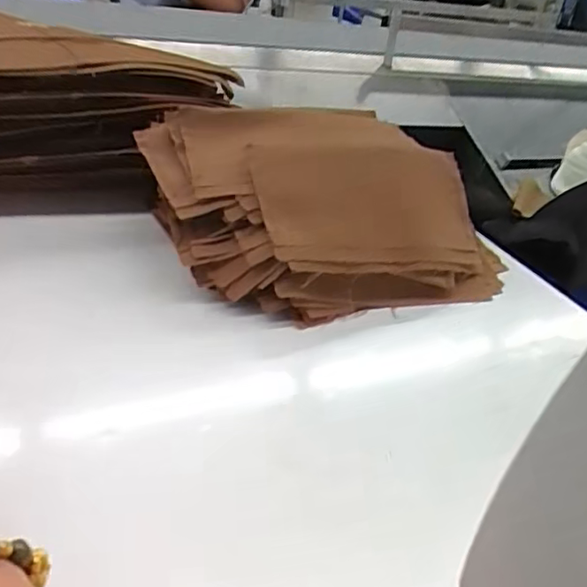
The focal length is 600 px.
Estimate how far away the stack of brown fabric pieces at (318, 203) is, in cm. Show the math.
Edge pixels: (134, 135), (500, 291)
True size ≈ 34.2 cm
Size in the image = √((500 − 134)² + (291 − 135)²) = 398 px
Distance from the camera = focal length × true size ÷ size in the image = 600 × 34.2 ÷ 398 = 51.6 cm
